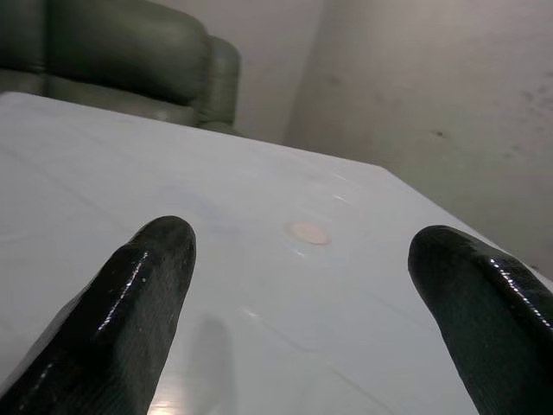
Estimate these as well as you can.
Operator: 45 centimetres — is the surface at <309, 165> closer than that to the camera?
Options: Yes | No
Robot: No
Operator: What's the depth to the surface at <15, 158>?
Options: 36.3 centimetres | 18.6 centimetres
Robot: 36.3 centimetres
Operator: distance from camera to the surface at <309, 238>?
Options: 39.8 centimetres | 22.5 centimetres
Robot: 39.8 centimetres
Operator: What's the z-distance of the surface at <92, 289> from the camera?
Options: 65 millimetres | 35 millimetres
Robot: 65 millimetres
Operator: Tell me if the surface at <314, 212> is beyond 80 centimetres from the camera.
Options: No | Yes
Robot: No
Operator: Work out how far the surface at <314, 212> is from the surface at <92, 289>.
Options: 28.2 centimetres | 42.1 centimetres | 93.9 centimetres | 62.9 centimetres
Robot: 42.1 centimetres
